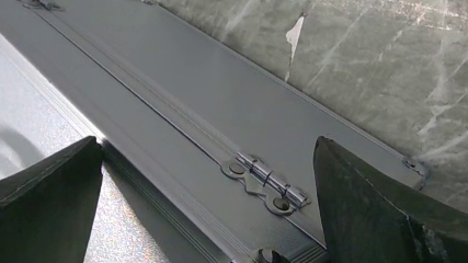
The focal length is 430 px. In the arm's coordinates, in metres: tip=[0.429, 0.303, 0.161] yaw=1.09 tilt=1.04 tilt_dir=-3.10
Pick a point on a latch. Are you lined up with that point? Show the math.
Latch: pixel (284, 198)
Where the gripper would land if lowered vertically: (367, 118)
Gap right in the image: about 0.021 m (measured in the arm's xy plane; from this camera angle, the point appears left of the landing spot)
Gap up in the image: about -0.018 m
Image right, in the arm's axes = (cos(yaw), sin(yaw)) = (cos(1.09), sin(1.09)) = (0.462, 0.887)
Image up, in the arm's axes = (-sin(yaw), cos(yaw)) = (-0.887, 0.462)
Move = gap right * image right + gap up * image up = 0.021 * (0.462, 0.887) + (-0.018) * (-0.887, 0.462) = (0.026, 0.010) m
Target = tip + move = (0.429, 0.303) + (0.026, 0.010) = (0.455, 0.313) m
Length of the move = sqrt(0.026^2 + 0.010^2) = 0.028 m
Lined up (within 0.02 m)? 0.028 >= 0.02, so no
